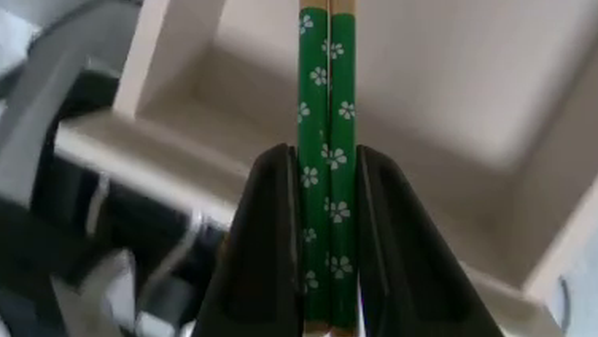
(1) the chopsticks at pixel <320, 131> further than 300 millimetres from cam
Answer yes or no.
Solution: no
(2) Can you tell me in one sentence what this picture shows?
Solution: A dark gripper holds a pair of green chopsticks with a white flower pattern above a pale, open box or tray, with blurry dark objects off to the left.
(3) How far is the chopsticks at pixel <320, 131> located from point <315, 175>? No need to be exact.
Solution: 12 millimetres
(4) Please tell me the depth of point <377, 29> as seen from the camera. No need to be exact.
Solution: 481 millimetres
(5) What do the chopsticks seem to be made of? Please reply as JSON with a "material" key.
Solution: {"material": "wood"}
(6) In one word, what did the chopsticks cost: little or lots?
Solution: Unknown
